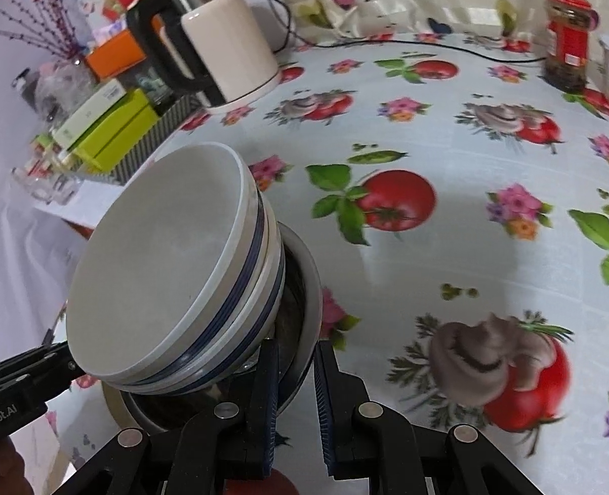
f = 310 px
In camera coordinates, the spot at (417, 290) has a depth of 19.8 cm.
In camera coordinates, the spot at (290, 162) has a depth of 31.7 cm.
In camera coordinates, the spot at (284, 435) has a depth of 17.1 cm.
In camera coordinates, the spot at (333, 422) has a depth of 7.2 cm.
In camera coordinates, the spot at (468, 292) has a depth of 18.3 cm.
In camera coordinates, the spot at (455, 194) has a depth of 22.9 cm.
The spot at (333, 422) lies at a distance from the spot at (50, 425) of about 39.0 cm.
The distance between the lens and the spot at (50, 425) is 23.4 cm.
